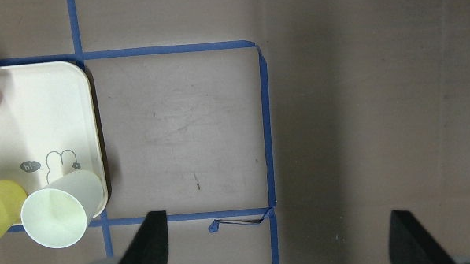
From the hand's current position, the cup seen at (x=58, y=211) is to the left.
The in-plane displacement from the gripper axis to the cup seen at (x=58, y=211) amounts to 0.274 m to the left and 0.144 m down.
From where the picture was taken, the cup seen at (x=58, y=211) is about 0.484 m away.
